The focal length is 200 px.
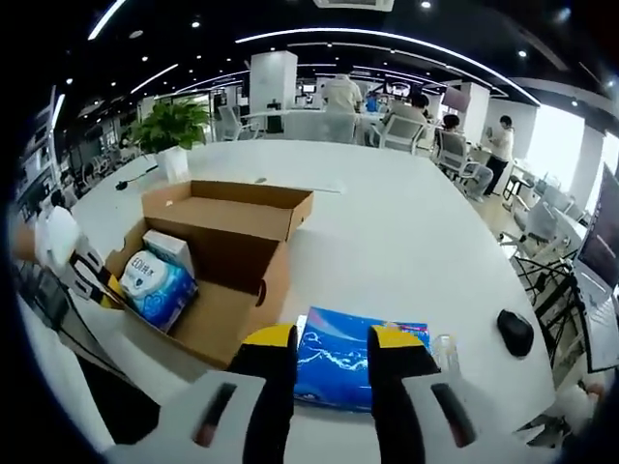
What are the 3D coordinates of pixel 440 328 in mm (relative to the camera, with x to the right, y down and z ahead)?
(169, 134, 242)

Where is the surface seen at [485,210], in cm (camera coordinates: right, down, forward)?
(233.1, -38.3, 228.3)

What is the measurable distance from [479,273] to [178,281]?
0.529m

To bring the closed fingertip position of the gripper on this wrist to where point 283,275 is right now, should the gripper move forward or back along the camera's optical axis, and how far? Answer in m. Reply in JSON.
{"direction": "forward", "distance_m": 0.126}

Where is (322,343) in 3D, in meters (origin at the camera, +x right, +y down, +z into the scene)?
(-0.002, 0.098, 0.169)

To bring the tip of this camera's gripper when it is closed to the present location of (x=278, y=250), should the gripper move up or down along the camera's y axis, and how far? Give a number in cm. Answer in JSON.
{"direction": "up", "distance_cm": 3.9}

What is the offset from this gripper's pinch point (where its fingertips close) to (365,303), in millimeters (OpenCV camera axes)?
(47, 41, 153)

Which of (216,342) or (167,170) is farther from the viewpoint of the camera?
(167,170)

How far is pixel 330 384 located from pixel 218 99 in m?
6.623

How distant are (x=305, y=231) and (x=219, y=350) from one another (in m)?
0.270

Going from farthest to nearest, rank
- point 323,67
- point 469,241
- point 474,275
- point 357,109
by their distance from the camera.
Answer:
1. point 323,67
2. point 357,109
3. point 469,241
4. point 474,275

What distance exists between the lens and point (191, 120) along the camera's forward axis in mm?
559

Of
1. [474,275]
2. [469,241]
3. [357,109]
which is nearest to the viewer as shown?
[474,275]

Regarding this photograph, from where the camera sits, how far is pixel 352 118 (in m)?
2.242

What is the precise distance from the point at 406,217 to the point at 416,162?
1.826 feet

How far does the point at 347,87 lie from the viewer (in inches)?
79.78

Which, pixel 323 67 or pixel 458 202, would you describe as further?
pixel 323 67

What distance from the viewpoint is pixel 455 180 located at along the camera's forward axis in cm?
250.8

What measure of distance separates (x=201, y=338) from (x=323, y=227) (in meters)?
0.305

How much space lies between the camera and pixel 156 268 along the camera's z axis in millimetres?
215

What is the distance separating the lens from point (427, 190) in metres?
0.607

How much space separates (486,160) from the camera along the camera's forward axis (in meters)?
2.389

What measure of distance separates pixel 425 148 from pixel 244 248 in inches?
171.07

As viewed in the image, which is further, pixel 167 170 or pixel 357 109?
pixel 357 109

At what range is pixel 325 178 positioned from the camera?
61.7cm

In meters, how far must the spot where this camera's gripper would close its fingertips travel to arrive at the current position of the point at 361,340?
0.066

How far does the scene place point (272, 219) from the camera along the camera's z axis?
1.014ft
